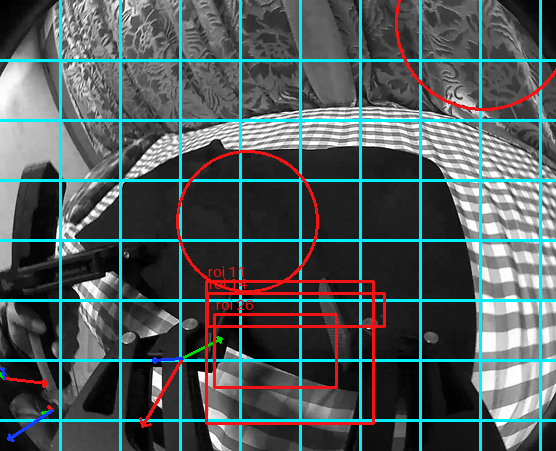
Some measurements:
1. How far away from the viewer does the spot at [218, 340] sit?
7.1 centimetres
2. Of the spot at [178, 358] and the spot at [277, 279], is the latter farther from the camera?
yes
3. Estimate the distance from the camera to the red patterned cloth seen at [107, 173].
48.4 centimetres
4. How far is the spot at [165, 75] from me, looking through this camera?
41.5 centimetres
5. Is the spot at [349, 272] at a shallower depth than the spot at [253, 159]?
yes
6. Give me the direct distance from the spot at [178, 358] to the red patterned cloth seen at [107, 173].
68.5 centimetres
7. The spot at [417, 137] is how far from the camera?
25.9 centimetres
